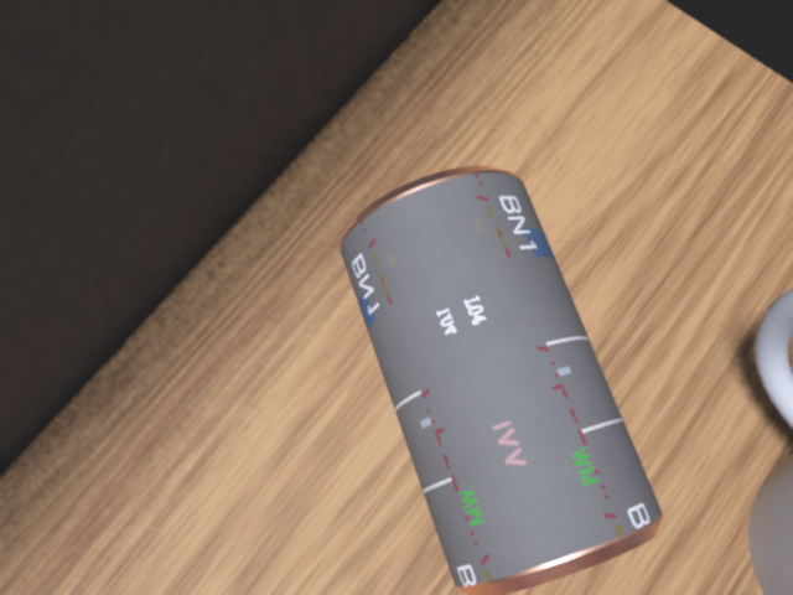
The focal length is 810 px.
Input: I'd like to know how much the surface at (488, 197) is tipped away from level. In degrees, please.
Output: 22°
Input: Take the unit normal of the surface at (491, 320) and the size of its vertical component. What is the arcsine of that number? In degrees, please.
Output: 86°
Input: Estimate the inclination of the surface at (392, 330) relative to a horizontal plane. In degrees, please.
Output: 57°
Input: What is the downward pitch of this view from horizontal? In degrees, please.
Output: 73°
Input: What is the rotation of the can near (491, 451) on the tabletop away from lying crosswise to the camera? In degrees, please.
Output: 71°
